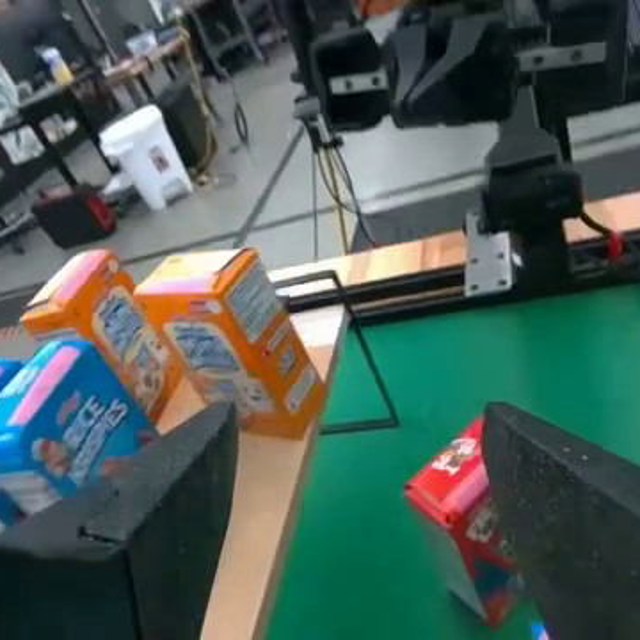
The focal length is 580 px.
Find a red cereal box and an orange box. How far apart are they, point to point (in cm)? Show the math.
Red cereal box: at (448, 488), depth ≈ 32.8 cm
Orange box: at (207, 299), depth ≈ 31.6 cm
Gap across the image ≈ 17.3 cm
Depth gap = 32.8 - 31.6 = 1.2 cm
Total distance = √(gap across the image² + depth gap²) = √(17.3² + 1.2²) = 17.3 cm
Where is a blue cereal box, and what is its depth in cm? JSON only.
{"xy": [61, 425], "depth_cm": 29.3}
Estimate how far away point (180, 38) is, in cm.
462.3
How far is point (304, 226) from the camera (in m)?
2.98
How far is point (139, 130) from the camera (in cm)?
360.6
